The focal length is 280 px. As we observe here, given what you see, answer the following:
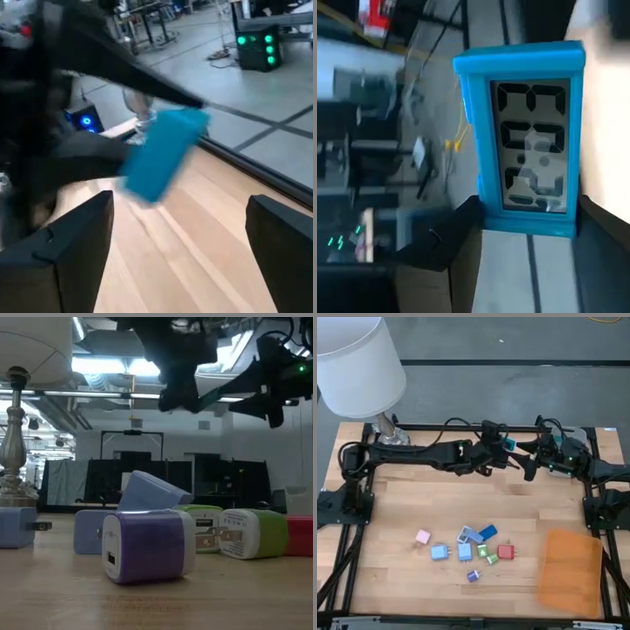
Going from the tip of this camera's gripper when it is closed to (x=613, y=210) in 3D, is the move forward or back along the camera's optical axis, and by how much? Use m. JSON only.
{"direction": "forward", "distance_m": 0.214}

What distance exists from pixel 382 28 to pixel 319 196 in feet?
7.611

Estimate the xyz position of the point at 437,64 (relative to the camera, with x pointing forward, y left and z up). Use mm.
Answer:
(3621, 445, 1168)

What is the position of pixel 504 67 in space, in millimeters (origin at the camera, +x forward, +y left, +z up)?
(72, -8, 23)

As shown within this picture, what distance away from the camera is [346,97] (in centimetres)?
417.1

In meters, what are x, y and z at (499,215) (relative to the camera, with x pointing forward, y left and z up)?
(0.096, -0.009, -0.020)

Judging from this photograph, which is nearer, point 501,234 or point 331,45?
point 501,234

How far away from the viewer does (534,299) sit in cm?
173.6

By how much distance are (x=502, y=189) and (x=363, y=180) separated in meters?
4.016

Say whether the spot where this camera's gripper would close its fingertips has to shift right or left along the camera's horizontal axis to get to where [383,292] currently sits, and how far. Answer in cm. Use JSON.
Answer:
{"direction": "left", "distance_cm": 3.2}

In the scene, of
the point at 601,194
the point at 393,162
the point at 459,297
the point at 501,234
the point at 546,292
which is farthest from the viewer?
the point at 393,162

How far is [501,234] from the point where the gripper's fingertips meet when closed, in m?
2.101

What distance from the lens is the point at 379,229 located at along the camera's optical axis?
2.823 m

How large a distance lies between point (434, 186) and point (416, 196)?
467 mm

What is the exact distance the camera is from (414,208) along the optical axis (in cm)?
293.4

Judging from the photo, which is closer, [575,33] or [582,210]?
[582,210]

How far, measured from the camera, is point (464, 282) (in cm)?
7.0

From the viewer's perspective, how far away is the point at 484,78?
3.00 inches

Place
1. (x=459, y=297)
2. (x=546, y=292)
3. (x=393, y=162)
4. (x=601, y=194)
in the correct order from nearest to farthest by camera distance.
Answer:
(x=459, y=297) < (x=601, y=194) < (x=546, y=292) < (x=393, y=162)

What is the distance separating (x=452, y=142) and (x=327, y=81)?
229.8 centimetres

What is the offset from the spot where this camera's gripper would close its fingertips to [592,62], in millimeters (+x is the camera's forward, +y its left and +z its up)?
(250, -136, 145)

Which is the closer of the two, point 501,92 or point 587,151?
point 501,92

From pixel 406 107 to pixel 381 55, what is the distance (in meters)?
0.883

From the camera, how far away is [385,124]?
14.485ft

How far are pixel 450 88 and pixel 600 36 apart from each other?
2.938 meters

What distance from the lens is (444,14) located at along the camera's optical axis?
3479 mm

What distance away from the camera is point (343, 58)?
4.312 metres
